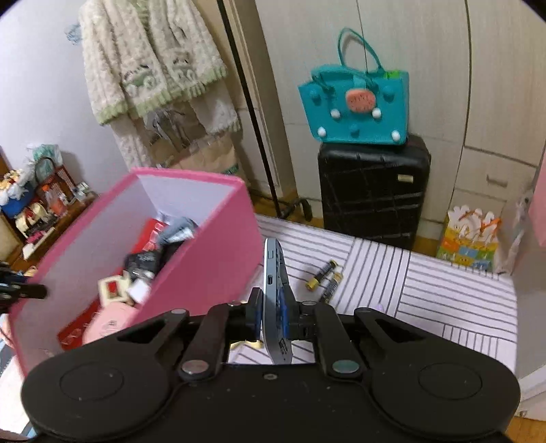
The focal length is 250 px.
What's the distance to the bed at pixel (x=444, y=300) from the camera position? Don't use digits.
twenty-two centimetres

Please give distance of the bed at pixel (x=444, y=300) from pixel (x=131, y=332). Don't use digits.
twenty-eight centimetres

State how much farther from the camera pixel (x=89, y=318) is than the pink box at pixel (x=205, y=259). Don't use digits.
seven centimetres

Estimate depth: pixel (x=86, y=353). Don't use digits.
five centimetres

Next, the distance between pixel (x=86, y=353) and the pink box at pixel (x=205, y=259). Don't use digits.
sixteen centimetres

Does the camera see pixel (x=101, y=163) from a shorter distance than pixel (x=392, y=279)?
nope

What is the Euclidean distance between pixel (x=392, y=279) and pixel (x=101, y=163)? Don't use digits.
one hundred fifty-nine centimetres

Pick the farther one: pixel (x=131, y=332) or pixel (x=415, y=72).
pixel (x=415, y=72)

